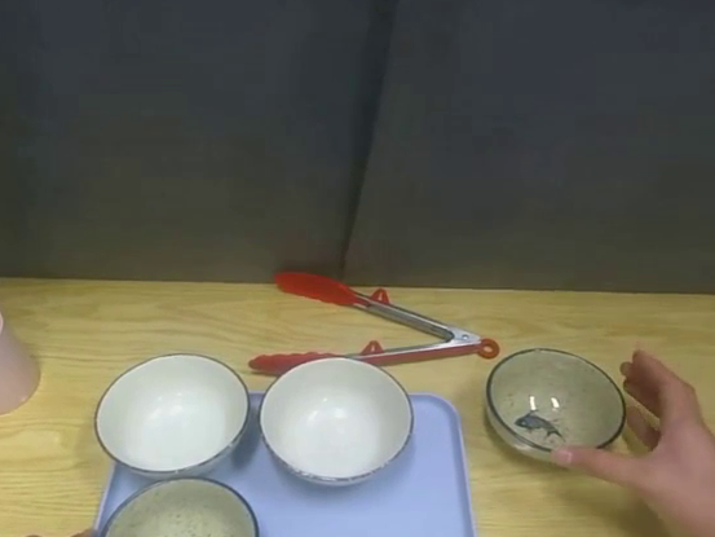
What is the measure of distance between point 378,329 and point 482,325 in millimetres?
109

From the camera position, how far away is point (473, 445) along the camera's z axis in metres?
0.549

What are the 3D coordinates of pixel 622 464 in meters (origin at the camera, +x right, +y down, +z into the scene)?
(0.179, 0.147, 0.428)

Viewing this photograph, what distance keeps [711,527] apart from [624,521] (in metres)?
0.123

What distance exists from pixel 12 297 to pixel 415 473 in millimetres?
507

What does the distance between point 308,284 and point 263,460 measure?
0.723 feet

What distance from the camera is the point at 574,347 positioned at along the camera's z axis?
63.0 cm

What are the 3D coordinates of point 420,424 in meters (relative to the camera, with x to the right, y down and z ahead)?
(0.056, 0.155, 0.560)

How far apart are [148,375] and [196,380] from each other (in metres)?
0.042

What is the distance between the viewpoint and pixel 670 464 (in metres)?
0.422

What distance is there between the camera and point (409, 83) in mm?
457

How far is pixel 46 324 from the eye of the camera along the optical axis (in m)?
0.670

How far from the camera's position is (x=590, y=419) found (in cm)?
55.5

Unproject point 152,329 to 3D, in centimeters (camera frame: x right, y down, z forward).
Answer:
(-21.9, 7.3, 66.6)

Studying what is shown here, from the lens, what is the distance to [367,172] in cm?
53.0

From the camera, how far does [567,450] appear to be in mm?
455

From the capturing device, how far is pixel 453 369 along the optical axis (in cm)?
61.0
